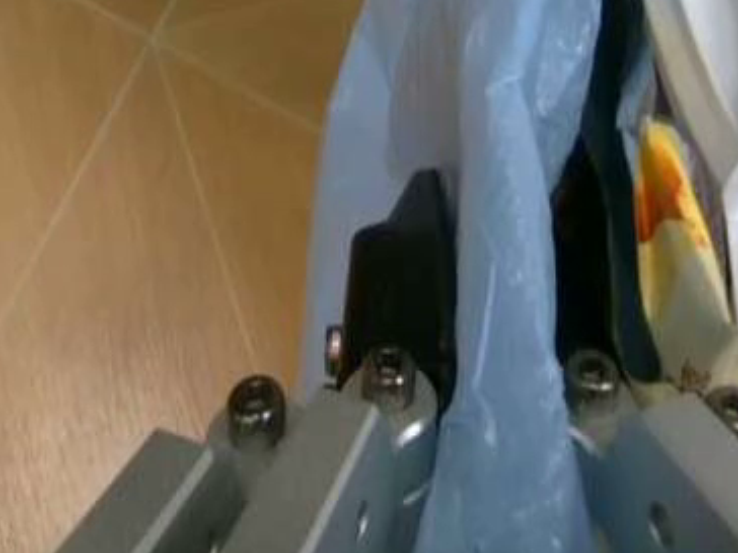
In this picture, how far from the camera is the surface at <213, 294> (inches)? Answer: 16.3 inches
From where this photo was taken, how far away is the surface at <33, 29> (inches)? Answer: 17.2 inches
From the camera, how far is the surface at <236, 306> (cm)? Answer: 41.6 centimetres
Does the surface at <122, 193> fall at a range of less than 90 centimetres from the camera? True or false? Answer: true
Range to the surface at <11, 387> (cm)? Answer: 37.2 centimetres
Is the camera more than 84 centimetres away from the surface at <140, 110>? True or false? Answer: false
